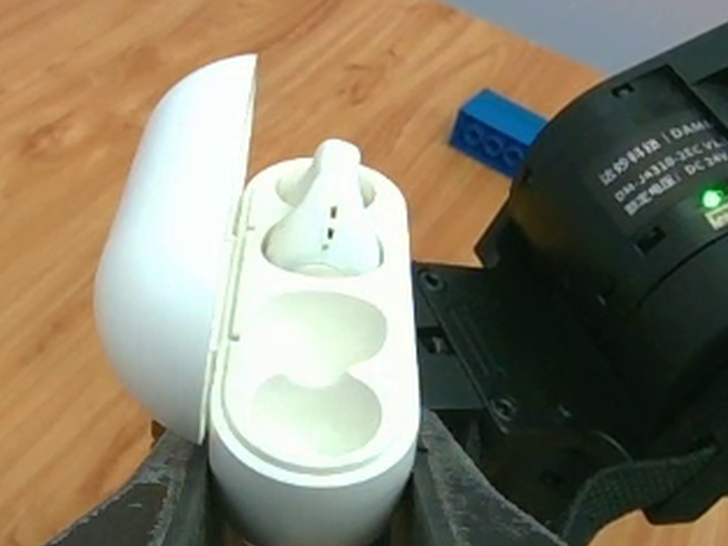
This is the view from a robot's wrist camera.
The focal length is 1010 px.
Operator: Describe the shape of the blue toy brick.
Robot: Rectangular block
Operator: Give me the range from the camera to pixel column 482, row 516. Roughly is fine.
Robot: 10 cm.
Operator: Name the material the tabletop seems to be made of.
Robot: Wood or wood-look laminate
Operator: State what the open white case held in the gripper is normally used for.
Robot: Storing and charging wireless earbuds
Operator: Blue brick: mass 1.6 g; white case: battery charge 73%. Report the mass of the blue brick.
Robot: The blue brick has a mass of 1.6 g.
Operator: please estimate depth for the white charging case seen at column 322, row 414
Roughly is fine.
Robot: 11 cm.
